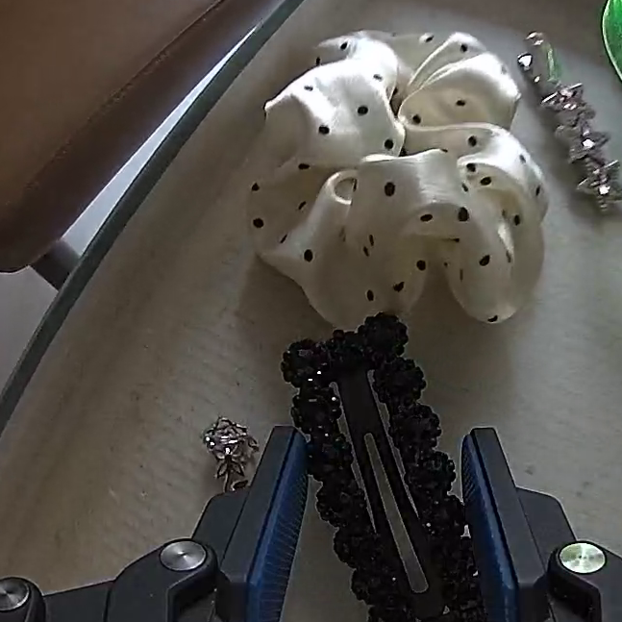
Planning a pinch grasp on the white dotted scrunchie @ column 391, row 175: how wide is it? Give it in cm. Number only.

7.1

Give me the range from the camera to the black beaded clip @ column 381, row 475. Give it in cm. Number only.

12.6

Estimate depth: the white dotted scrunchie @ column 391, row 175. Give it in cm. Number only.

12.2

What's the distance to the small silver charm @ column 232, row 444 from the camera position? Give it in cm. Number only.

13.9

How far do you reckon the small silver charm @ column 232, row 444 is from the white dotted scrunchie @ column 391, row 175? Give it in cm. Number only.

7.5

